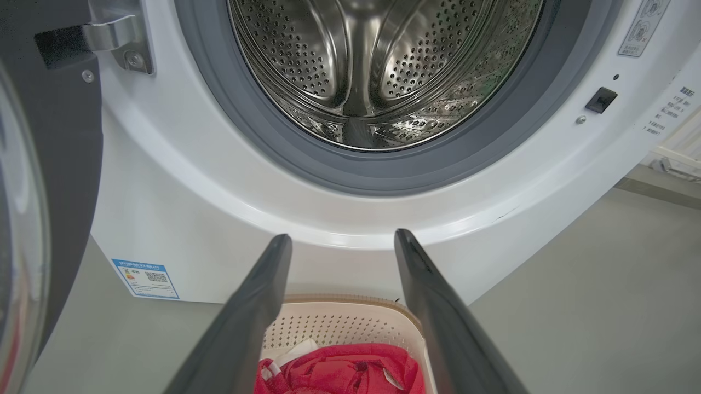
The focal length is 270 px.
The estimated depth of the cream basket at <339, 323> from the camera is 39.3 cm.
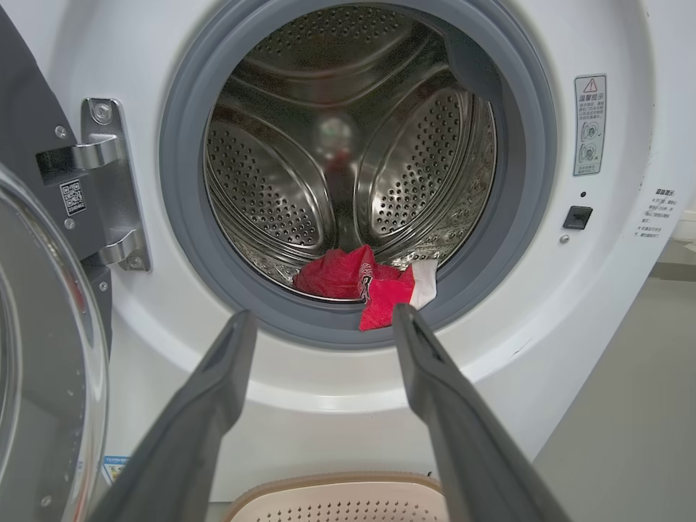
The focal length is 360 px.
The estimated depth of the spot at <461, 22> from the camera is 23.0 cm.
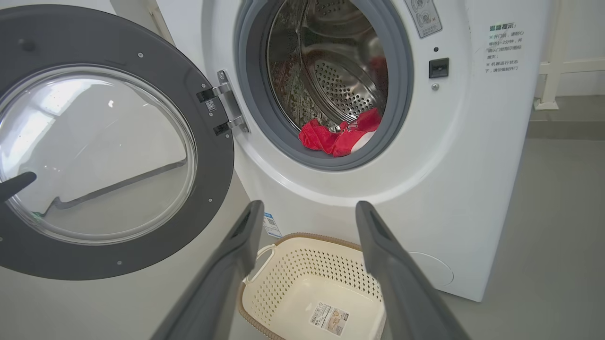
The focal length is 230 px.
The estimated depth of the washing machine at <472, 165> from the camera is 29.1 cm.
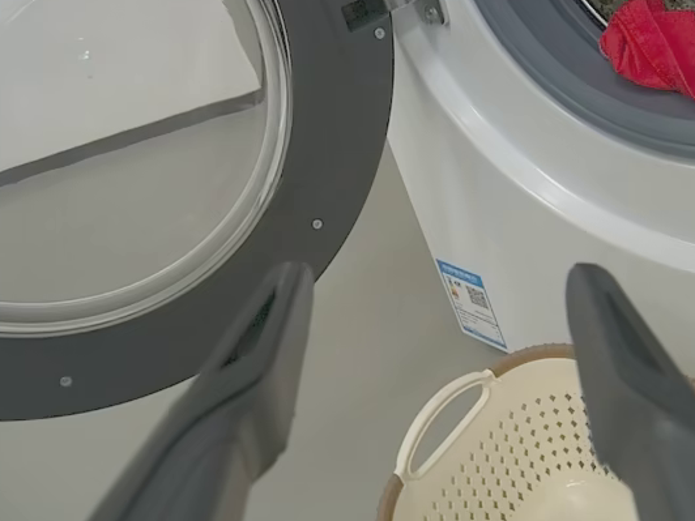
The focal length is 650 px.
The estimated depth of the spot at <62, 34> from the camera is 35.1 cm.
